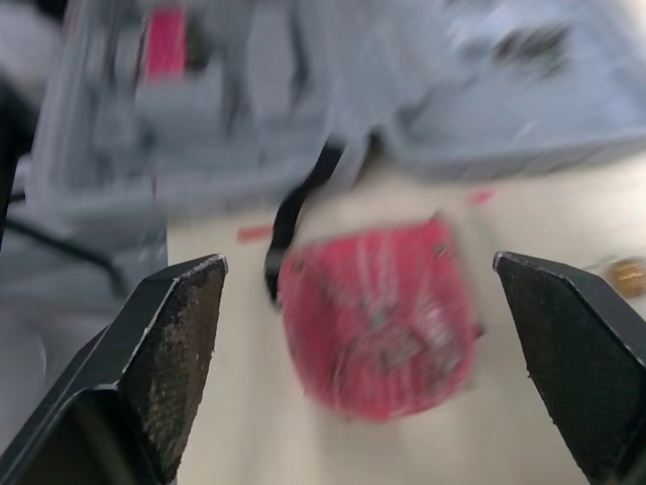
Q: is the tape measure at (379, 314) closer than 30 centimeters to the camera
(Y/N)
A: Y.
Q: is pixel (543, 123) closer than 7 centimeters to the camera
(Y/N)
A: N.
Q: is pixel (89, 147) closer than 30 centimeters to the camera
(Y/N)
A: Y.
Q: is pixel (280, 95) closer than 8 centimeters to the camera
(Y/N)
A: N.
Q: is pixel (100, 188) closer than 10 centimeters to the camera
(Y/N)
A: N.
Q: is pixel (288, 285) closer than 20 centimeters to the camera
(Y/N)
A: Y.
